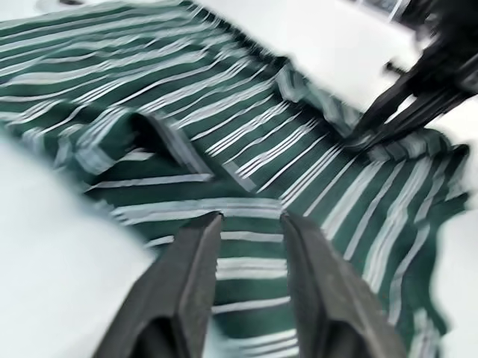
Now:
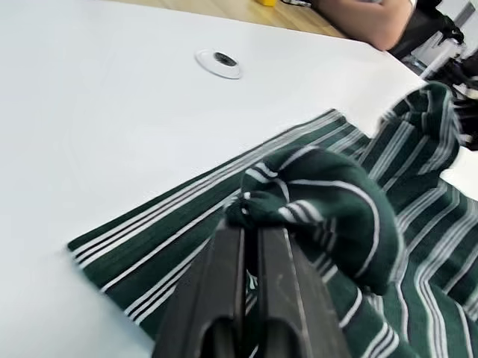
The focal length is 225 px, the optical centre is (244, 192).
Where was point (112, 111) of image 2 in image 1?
out of view
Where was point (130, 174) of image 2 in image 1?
out of view
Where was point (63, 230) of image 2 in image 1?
out of view
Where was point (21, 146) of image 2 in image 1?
out of view
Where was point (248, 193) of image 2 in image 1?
moved
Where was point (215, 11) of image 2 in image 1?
out of view
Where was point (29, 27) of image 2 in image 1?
out of view
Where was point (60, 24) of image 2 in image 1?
out of view
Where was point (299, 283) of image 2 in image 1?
on the gripper
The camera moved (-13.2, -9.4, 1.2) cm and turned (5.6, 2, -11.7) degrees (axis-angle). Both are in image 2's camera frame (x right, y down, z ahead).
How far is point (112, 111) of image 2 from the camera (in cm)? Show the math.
In image 1: out of view, so can't triangulate
Estimated depth ≈ 17.4 cm
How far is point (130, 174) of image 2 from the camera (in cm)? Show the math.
In image 1: out of view, so can't triangulate
Estimated depth ≈ 14.9 cm
